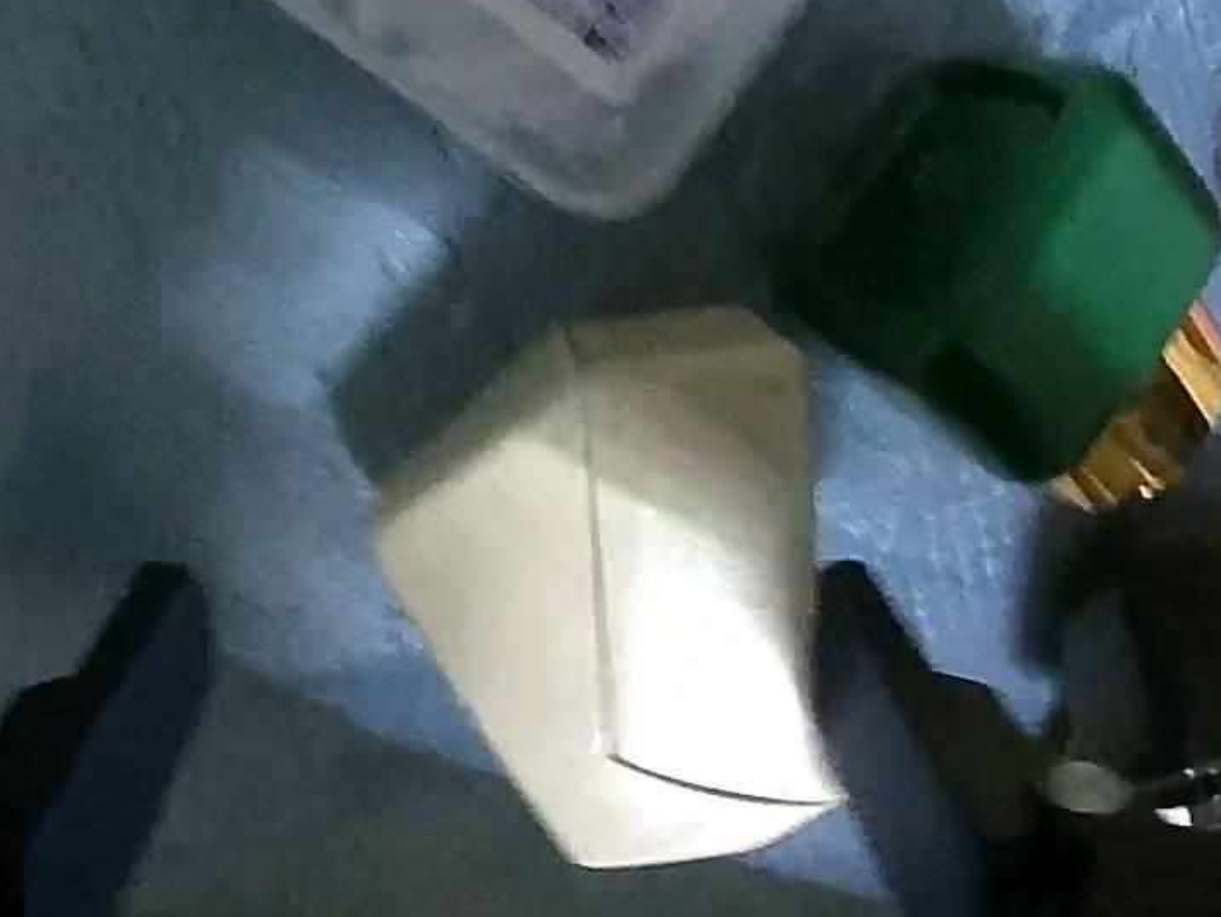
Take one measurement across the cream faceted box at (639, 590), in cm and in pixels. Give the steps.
True span ≈ 4.5 cm
Edge pixels: (402, 604), (814, 580)
Span in the image = √((814 - 402)² + (604 - 580)²) = 413 px
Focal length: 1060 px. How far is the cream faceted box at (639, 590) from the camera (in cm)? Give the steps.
Distance from the camera = focal length · true span / span in the image = 1060 · 4.5 / 413 = 11.5 cm
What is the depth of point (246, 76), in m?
0.126
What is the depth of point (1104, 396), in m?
0.101
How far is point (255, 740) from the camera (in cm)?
14.0
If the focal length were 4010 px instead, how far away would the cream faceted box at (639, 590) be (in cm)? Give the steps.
Distance from the camera = focal length · true span / span in the image = 4010 · 4.5 / 413 = 43.7 cm
